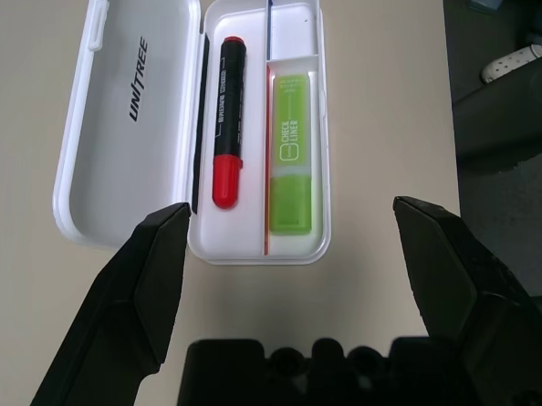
For this image, determine the depth of the point at (267, 206). In millimeters, please.
226 mm
Give the depth of the point at (395, 268) relative to the camera. In millimeters, please.
207 mm
What's the distance between the point at (395, 268) and the point at (61, 279) (millimeters)?
216 mm
What's the 3D distance the point at (267, 206) to the point at (293, 177) (millimeters)?
24 mm
Which is nearer to the camera, would you say: the point at (103, 327) or the point at (446, 149)?
the point at (103, 327)
